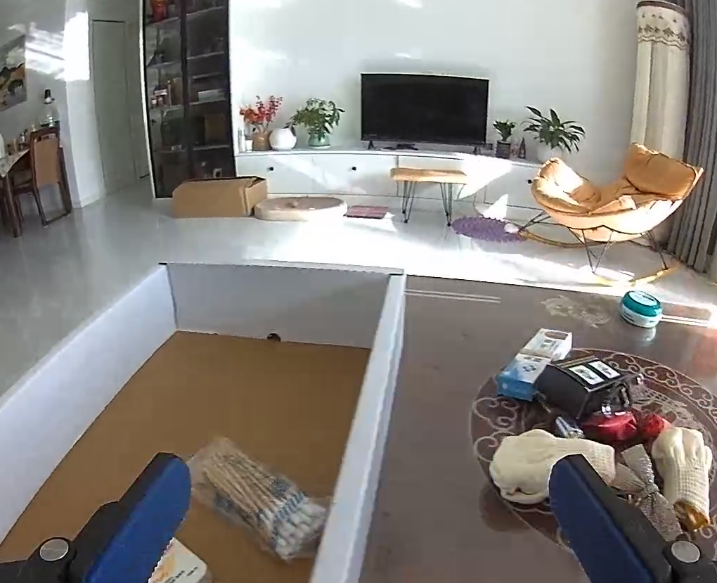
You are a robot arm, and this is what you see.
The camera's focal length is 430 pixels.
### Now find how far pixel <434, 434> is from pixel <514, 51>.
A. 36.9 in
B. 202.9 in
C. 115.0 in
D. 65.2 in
C. 115.0 in

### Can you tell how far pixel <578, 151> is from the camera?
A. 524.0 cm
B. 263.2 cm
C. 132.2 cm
B. 263.2 cm

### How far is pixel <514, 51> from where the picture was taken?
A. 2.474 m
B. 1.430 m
A. 2.474 m

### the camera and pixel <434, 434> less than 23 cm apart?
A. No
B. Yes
A. No

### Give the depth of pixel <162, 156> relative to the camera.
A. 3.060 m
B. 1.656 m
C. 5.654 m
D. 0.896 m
A. 3.060 m

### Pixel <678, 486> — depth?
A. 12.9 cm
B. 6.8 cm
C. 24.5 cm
C. 24.5 cm

